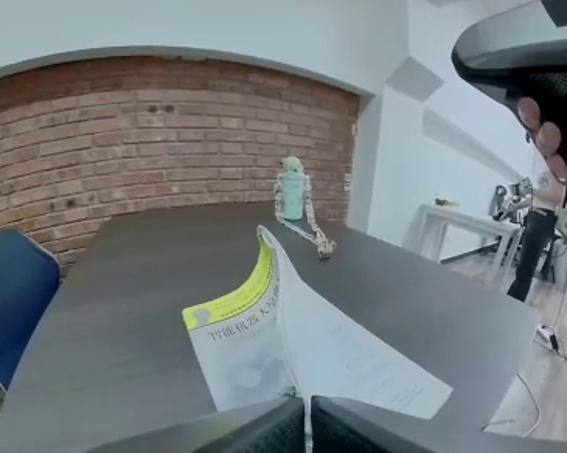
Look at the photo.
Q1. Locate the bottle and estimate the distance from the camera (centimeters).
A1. <294, 188>, 90.8 centimetres

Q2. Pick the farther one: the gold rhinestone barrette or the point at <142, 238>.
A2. I can't see the gold rhinestone barrette here.

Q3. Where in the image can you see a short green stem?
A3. I can't answer that: there isn't a short green stem in the photo.

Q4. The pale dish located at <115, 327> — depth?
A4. I can't see the pale dish here.

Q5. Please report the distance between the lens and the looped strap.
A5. 54.2 centimetres

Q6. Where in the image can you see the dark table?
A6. <107, 307>

